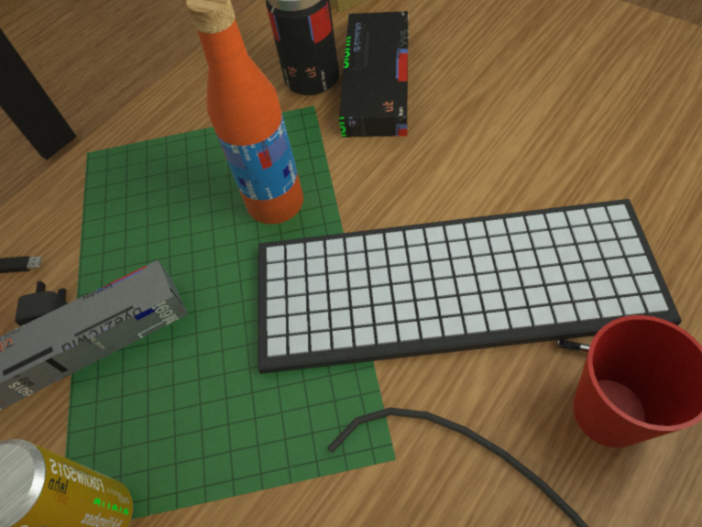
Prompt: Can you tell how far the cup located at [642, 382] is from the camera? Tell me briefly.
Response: 442 mm, roughly.

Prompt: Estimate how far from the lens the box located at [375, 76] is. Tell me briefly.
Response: About 638 mm.

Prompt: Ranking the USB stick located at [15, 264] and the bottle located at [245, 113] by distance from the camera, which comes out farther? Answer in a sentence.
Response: The USB stick is deeper.

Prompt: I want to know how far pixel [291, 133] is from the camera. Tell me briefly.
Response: 644 mm from the camera.

